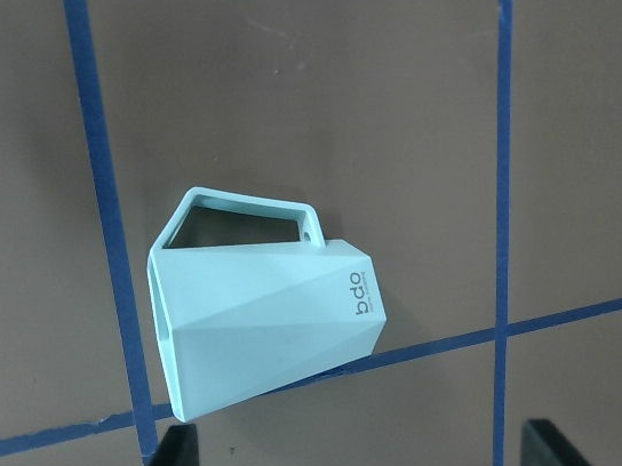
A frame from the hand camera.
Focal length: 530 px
How far does the surface at (x=358, y=297) lie from the point of view of this shot (millimetres)? Number only.
247
What's the spatial distance between the surface at (x=56, y=22) and the surface at (x=358, y=297) (millimetres)? Number only.
189
How far back from the lens is the surface at (x=56, y=22) (millimetres)? Number only.
246
From the camera, how far is the surface at (x=273, y=110) (millimetres)? Number only.
287
What's the difference between how far the surface at (x=585, y=346) is and how far the surface at (x=7, y=0) is from the camera (millimetres)? Number only.
164
